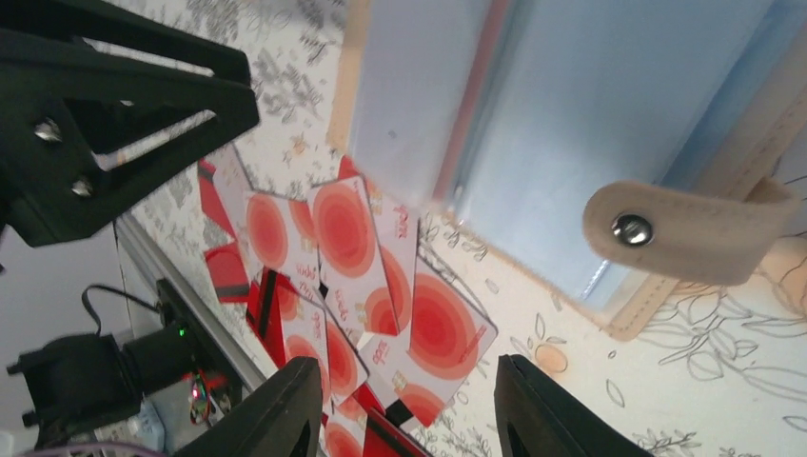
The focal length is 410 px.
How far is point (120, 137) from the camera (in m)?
0.176
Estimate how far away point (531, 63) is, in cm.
12.8
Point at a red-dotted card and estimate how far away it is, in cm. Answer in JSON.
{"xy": [354, 278], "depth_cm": 22.8}
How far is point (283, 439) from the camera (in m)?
0.070
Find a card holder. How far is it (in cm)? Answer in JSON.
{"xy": [662, 213], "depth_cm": 9.6}
